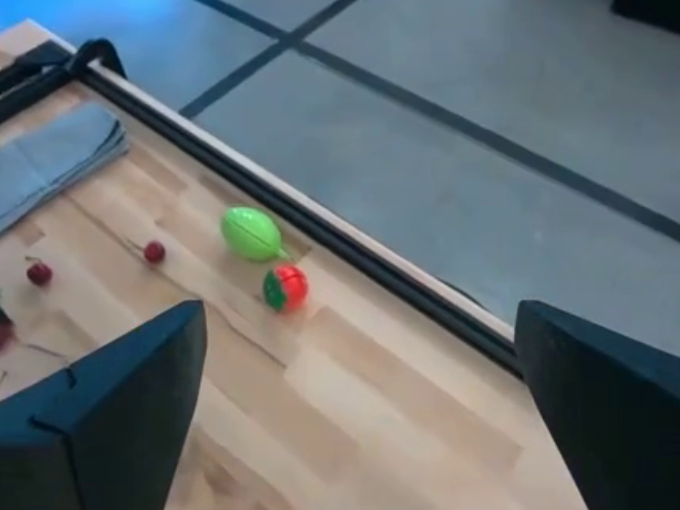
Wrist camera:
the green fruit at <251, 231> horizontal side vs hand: left
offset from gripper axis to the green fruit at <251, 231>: 8.9 cm left, 12.8 cm down
